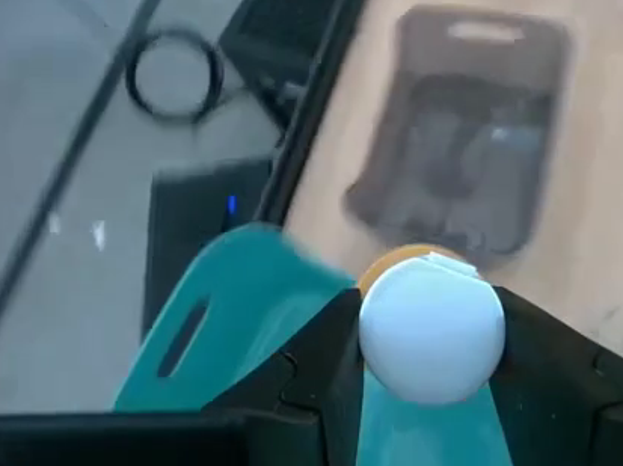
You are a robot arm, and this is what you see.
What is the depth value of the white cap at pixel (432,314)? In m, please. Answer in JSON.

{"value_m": 0.086}

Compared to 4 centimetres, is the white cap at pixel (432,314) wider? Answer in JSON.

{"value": false}

